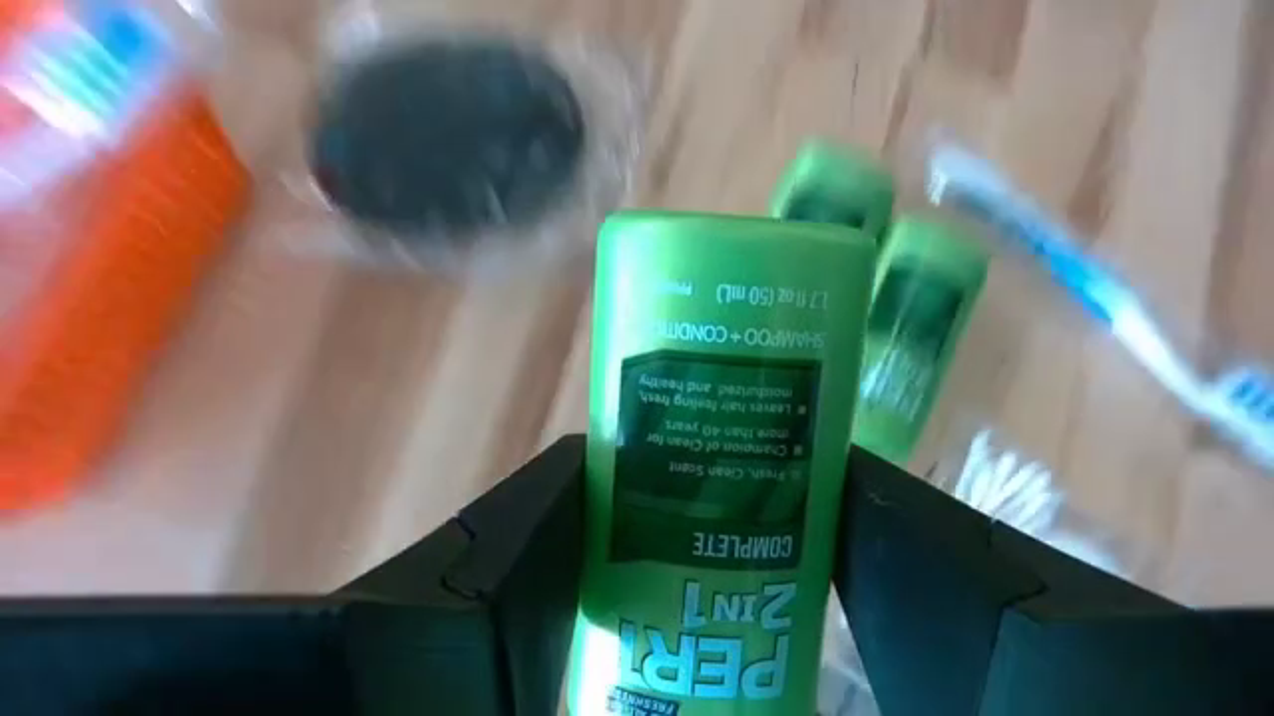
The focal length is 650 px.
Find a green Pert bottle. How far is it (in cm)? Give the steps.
Location: (721, 400)
Edges: (587, 460), (843, 481)
Size in pixels = √((843 − 587)² + (481 − 460)²) = 257 px
Physical size ≈ 3.6 cm
Depth = focal length × physical size ÷ size in pixels = 650 × 3.6 ÷ 257 = 9.1 cm
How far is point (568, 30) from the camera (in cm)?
24.9
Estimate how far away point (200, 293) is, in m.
0.225
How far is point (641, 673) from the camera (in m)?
0.093
